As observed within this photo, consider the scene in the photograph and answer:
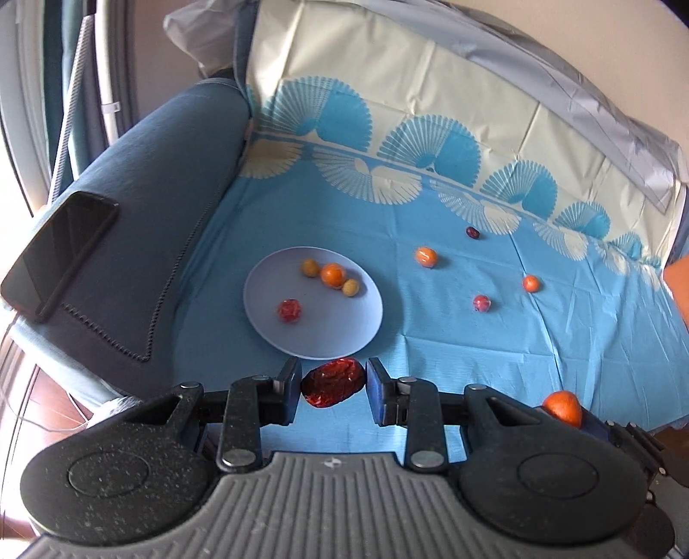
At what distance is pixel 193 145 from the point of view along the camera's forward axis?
45.0 cm

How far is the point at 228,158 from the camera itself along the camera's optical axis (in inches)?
22.33

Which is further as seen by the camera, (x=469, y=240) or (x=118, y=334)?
(x=469, y=240)

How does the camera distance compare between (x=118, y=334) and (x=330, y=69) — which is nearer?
(x=118, y=334)

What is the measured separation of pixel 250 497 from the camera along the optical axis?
0.05 m

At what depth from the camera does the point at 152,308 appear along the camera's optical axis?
1.114ft

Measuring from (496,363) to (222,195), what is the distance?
57.4 cm

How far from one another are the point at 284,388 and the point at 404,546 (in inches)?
2.89

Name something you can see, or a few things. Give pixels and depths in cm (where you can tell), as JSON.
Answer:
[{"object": "orange cushion", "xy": [678, 284]}, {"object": "dark red date", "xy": [332, 381], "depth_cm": 13.6}, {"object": "patterned cloth", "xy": [537, 344], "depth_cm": 50.7}, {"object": "red fruit", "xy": [480, 302], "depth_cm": 52.1}, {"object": "dark phone", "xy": [55, 253]}, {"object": "pale plate", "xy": [340, 334], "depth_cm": 43.7}]

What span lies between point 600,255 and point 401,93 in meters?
0.80

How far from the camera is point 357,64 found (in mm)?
584

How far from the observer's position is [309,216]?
1.955 ft

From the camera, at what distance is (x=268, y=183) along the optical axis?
2.080 ft

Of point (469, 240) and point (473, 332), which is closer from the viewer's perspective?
point (473, 332)

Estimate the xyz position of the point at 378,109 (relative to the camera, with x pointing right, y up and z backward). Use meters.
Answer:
(0.100, 0.409, -0.652)

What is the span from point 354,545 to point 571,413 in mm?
200

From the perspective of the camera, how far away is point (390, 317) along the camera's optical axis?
483 mm

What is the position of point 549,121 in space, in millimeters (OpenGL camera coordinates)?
(567, 441, -624)
